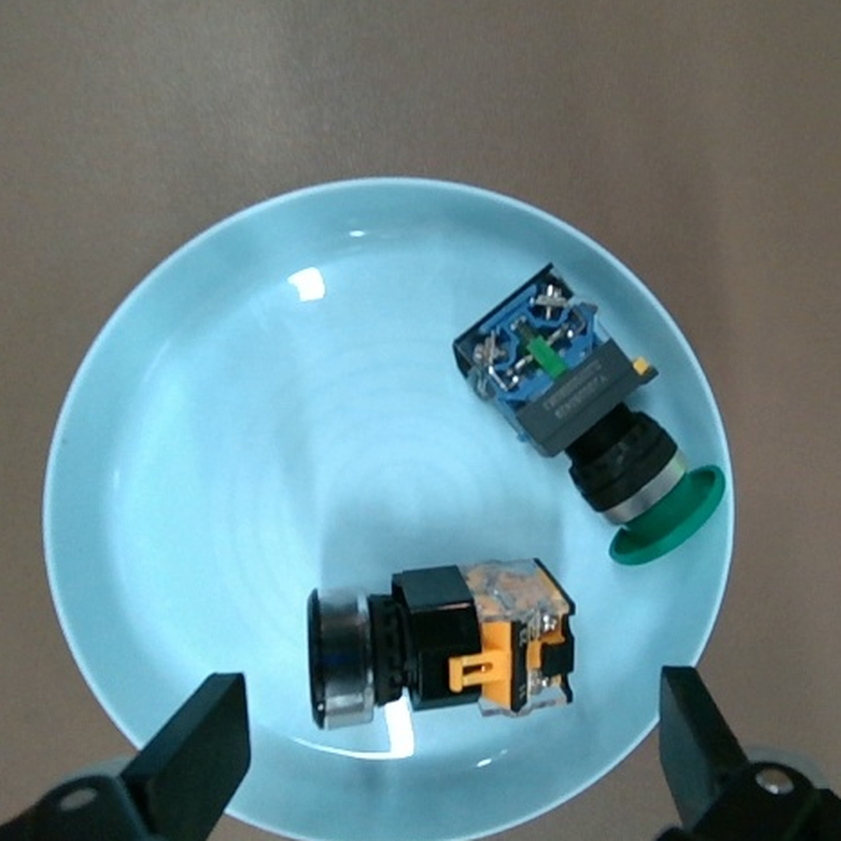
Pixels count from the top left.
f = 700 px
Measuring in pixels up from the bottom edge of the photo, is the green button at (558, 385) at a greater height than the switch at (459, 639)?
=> yes
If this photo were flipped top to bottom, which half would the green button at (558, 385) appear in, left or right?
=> right
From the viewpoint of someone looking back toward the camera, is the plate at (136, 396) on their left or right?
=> right
